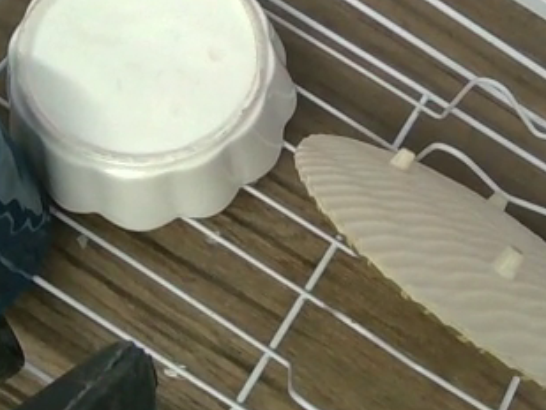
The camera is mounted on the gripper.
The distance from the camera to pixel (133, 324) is 35 centimetres.
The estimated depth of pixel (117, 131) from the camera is 31 centimetres.
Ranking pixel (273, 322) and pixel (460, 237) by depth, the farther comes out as pixel (273, 322).
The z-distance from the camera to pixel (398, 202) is 24 centimetres.
